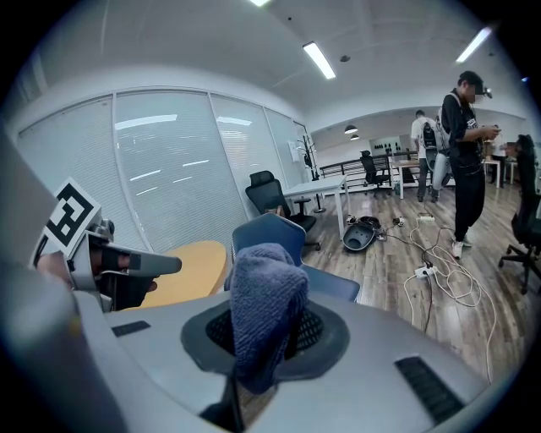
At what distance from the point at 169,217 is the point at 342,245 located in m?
1.875

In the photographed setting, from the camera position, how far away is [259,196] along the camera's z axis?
1.541 m

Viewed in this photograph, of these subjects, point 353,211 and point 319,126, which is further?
point 319,126

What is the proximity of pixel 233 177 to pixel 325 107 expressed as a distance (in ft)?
11.984

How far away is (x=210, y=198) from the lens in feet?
3.980

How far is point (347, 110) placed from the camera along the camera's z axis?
2.543m

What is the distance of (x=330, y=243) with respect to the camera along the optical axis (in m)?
1.581

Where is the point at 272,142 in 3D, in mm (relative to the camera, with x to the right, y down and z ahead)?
(40, -1335, 2001)

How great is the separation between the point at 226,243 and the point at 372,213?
2.429 meters

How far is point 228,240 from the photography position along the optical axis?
136.2 cm

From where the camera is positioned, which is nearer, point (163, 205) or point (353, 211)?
point (163, 205)

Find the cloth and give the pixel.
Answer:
[266,288]

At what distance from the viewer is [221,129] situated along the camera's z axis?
1.276m

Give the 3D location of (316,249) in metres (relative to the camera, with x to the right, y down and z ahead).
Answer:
(0.586, 0.368, 1.542)

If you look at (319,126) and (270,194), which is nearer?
(270,194)

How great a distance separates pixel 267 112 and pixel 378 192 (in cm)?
331.6

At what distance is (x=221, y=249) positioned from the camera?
2.000 ft

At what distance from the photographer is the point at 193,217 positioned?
108.1cm
